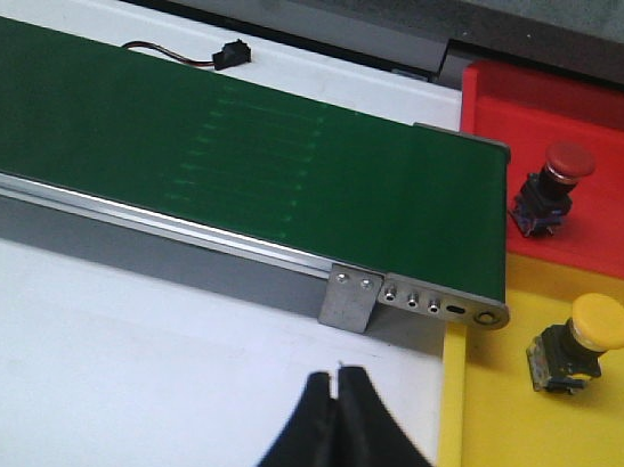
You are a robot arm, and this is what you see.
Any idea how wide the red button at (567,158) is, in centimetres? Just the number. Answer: 3.6
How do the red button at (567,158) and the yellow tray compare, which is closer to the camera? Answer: yellow tray
